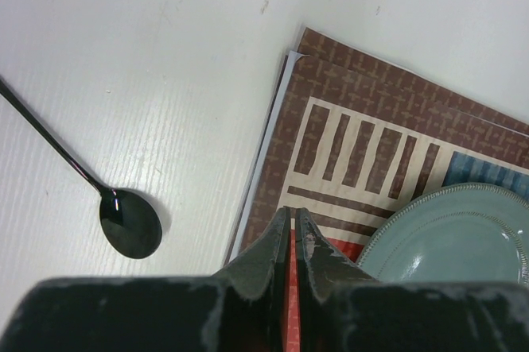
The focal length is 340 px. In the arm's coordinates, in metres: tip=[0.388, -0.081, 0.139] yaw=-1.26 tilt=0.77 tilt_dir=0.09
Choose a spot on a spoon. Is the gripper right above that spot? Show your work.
Spoon: pixel (129, 218)
Where the gripper would land: (261, 174)
Gap right in the image ≈ -0.096 m
Gap up in the image ≈ -0.026 m
Image right, in the arm's axes = (cos(yaw), sin(yaw)) = (cos(-1.26), sin(-1.26)) = (0.306, -0.952)
Image up, in the arm's axes = (-sin(yaw), cos(yaw)) = (0.952, 0.306)
Move = gap right · image right + gap up · image up = -0.096 · (0.306, -0.952) + (-0.026) · (0.952, 0.306) = (-0.054, 0.083) m
New position = tip + move = (0.388, -0.081) + (-0.054, 0.083) = (0.334, 0.002) m
Length of the move = √((-0.054)² + 0.083²) = 0.099 m
Lined up (within 0.02 m)? 0.099 ≥ 0.02, so no
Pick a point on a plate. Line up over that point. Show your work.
Plate: pixel (468, 234)
Where the gripper would land: (261, 174)
Gap right in the image ≈ 0.188 m
Gap up in the image ≈ -0.062 m
Image right, in the arm's axes = (cos(yaw), sin(yaw)) = (cos(-1.26), sin(-1.26)) = (0.306, -0.952)
Image up, in the arm's axes = (-sin(yaw), cos(yaw)) = (0.952, 0.306)
Move = gap right · image right + gap up · image up = 0.188 · (0.306, -0.952) + (-0.062) · (0.952, 0.306) = (-0.001, -0.198) m
New position = tip + move = (0.388, -0.081) + (-0.001, -0.198) = (0.387, -0.279) m
Length of the move = √((-0.001)² + (-0.198)²) = 0.198 m
Lined up before the move (within 0.02 m)? 0.198 ≥ 0.02, so no
